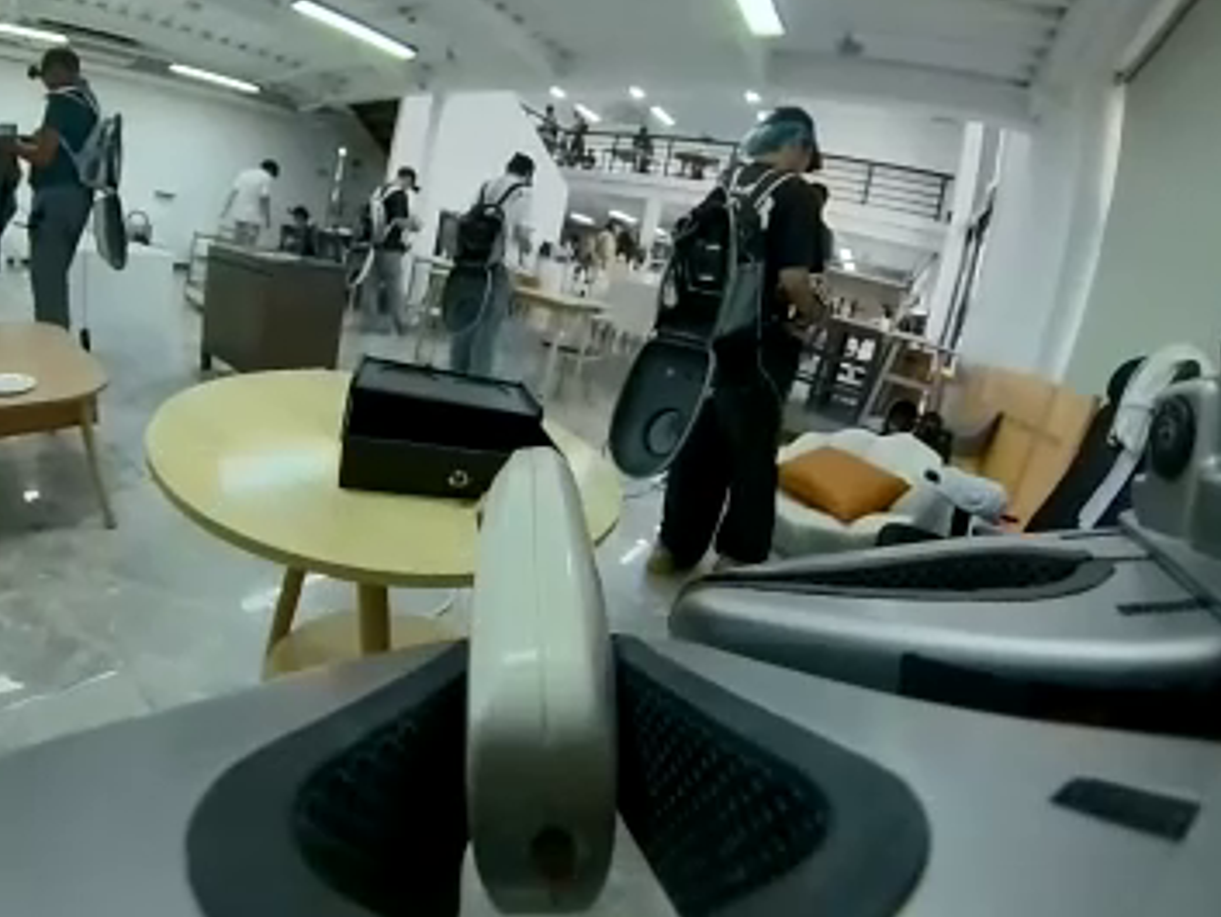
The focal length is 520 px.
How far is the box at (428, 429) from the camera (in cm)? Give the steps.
Physical span ≈ 28.1 cm
Opposite edges: (343, 421), (553, 442)
Apparent span = √((553 − 343)² + (442 − 421)²) = 211 px
Distance from the camera = focal length × physical span / apparent span = 520 × 28.1 / 211 = 69.3 cm
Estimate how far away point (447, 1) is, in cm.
349.8
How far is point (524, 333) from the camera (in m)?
4.334
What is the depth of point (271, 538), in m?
0.413
